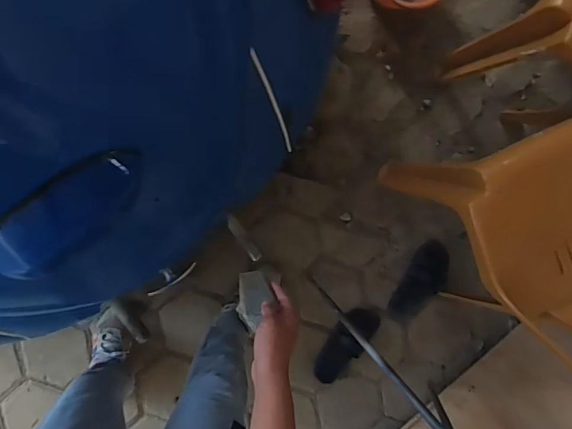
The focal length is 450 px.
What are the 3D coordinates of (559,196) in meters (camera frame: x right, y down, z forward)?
(0.580, -0.039, 0.994)

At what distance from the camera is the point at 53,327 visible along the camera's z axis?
38.83 inches

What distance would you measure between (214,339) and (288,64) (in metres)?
0.665

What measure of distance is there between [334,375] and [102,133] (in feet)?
3.229

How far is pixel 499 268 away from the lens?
98.5cm

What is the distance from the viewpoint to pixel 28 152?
80.1 centimetres

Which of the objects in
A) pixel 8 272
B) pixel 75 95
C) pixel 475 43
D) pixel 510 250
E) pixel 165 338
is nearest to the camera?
pixel 8 272

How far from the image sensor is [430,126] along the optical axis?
1.338 metres

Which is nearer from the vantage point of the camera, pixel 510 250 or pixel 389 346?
pixel 510 250

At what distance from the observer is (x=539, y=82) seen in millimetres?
1349

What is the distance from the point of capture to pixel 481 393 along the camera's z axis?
1299 millimetres

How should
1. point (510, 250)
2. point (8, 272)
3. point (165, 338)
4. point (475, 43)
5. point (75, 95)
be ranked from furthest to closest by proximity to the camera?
point (165, 338)
point (475, 43)
point (510, 250)
point (75, 95)
point (8, 272)

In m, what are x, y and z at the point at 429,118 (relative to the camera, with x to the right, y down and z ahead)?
(0.413, -0.277, 1.329)

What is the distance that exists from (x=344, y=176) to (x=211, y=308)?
0.537 m

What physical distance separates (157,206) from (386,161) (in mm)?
694

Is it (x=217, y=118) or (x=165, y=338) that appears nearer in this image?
(x=217, y=118)

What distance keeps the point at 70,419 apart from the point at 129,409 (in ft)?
2.335

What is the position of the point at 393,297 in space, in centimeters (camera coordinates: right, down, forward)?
(32.1, 24.9, 136.9)

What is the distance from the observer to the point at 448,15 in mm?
1330

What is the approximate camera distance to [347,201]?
52.74 inches

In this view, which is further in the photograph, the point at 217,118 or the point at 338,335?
the point at 338,335

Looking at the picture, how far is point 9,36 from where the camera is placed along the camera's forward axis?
2.389 feet

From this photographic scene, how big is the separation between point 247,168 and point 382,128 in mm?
487
